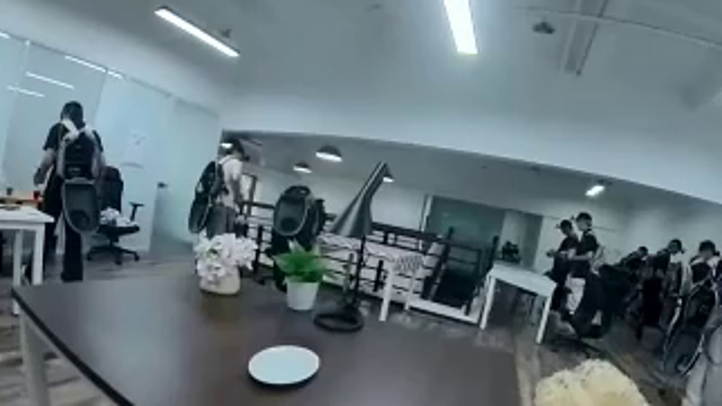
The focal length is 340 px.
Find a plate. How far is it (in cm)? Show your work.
Location: (283, 368)
Endpoints: (247, 367), (319, 367)
Size in pixels = 319 - 247 = 72 px
Actual size: about 13.8 cm
Distance = focal length * actual size / size in pixels = 340 * 13.8 / 72 = 65.2 cm
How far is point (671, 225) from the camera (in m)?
3.81
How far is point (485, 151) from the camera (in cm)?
396.9
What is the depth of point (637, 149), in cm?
344.5
